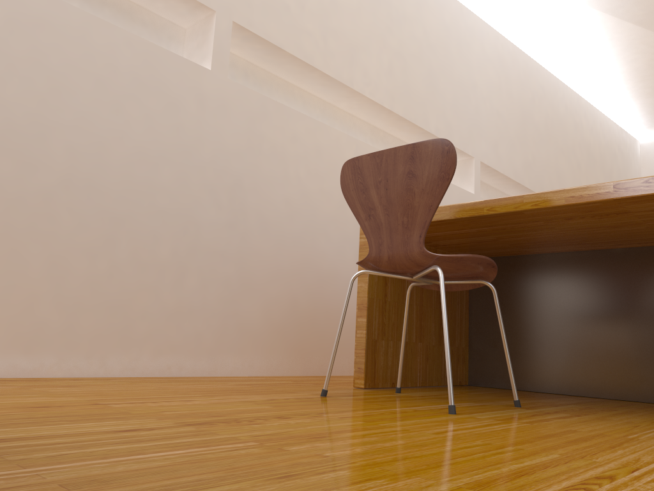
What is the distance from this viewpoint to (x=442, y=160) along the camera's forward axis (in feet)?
4.80

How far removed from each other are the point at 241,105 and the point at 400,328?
1137 mm

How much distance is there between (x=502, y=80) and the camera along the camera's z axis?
4.36 metres

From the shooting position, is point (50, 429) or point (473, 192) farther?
point (473, 192)

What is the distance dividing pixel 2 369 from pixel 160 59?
3.94 feet

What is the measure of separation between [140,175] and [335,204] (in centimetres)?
105

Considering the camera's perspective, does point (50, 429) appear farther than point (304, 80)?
No

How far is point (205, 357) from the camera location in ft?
7.09

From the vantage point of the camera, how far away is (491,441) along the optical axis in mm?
943

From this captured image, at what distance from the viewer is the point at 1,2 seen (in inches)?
67.6

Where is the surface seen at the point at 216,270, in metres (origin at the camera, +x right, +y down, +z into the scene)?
(-0.43, 0.10, 2.23)

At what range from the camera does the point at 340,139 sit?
286 cm

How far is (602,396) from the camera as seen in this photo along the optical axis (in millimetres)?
2095

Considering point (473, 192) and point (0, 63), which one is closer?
point (0, 63)

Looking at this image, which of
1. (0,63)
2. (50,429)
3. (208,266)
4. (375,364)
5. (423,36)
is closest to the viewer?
(50,429)

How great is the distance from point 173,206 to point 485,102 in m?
2.78

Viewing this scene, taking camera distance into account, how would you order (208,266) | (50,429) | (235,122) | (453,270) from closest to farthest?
(50,429) < (453,270) < (208,266) < (235,122)

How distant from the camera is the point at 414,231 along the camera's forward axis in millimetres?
1514

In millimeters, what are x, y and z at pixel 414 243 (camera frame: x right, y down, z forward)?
(234, -6, 1511)

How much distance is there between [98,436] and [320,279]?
1897 millimetres

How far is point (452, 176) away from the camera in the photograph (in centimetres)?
145

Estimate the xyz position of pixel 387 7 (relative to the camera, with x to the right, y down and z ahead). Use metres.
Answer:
(0.35, -1.37, 3.27)

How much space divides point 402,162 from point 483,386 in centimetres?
129
